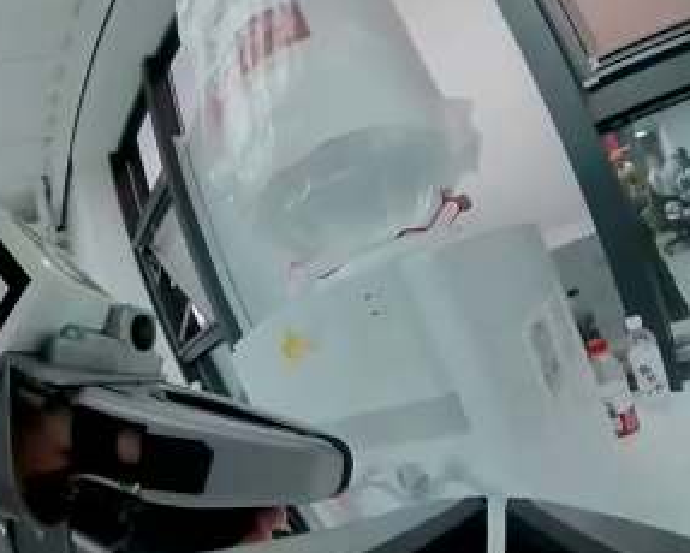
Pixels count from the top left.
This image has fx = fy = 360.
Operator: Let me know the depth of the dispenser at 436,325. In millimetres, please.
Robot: 227
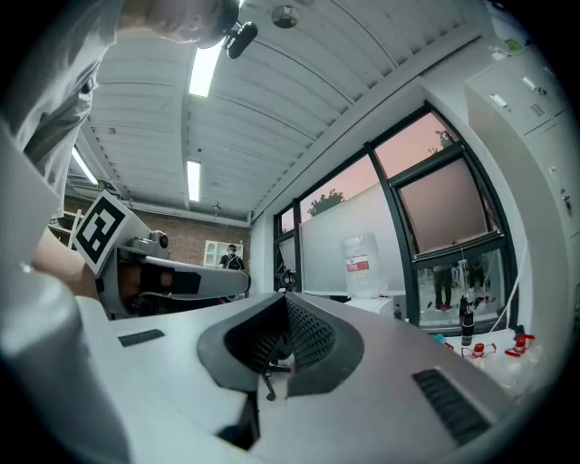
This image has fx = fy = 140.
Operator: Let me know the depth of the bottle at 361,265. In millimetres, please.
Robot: 843
